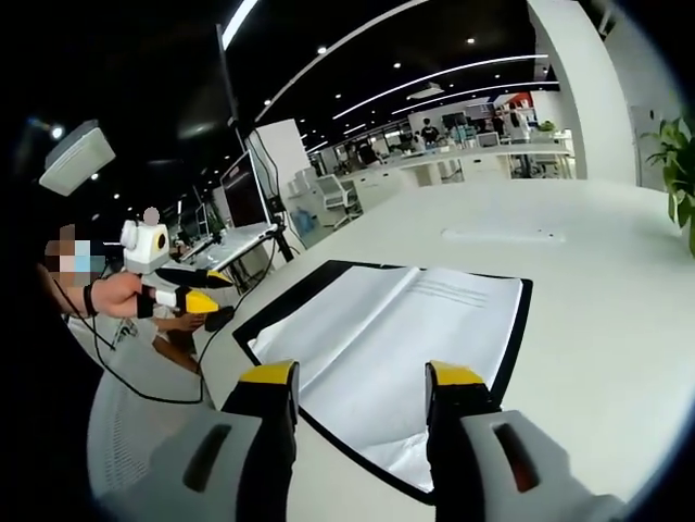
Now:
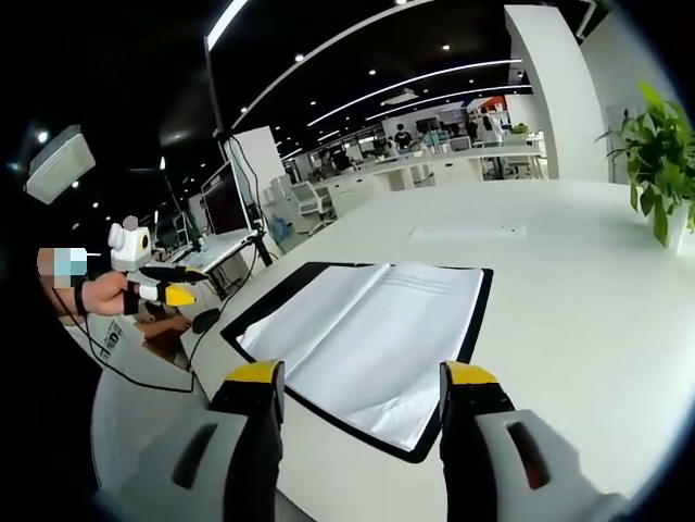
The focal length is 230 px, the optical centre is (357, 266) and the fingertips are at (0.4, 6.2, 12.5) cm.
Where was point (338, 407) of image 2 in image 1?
[354, 437]
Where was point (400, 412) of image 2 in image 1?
[421, 450]
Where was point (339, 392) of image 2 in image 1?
[357, 419]
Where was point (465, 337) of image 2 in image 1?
[504, 356]
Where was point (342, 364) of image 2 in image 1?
[363, 384]
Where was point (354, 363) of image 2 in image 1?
[376, 386]
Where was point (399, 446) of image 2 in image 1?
[417, 487]
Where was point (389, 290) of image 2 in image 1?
[418, 299]
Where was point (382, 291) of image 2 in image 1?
[411, 300]
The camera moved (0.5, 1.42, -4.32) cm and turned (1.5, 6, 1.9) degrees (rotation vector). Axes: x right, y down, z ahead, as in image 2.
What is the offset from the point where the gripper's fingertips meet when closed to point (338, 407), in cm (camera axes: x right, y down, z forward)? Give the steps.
Match in image 1: (354, 437)
Lens distortion: too large to triangulate
Depth by eye ~ 21.3 cm
Right of the camera ~ -2.1 cm
Down from the camera ~ 15.1 cm
Offset = (right, down, depth) - fingertips = (-2.1, 15.1, 21.3) - (0.4, 6.2, 12.5) = (-2.5, 8.9, 8.8) cm
Would closing now pinch that exact spot? no
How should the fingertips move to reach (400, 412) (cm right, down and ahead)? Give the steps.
Match in image 1: (421, 450)
Lens distortion: too large to triangulate
Depth by eye ~ 18.3 cm
Right of the camera ~ 4.0 cm
Down from the camera ~ 13.8 cm
Offset = (right, down, depth) - fingertips = (4.0, 13.8, 18.3) - (0.4, 6.2, 12.5) = (3.6, 7.6, 5.8) cm
Would closing now pinch that exact spot? no
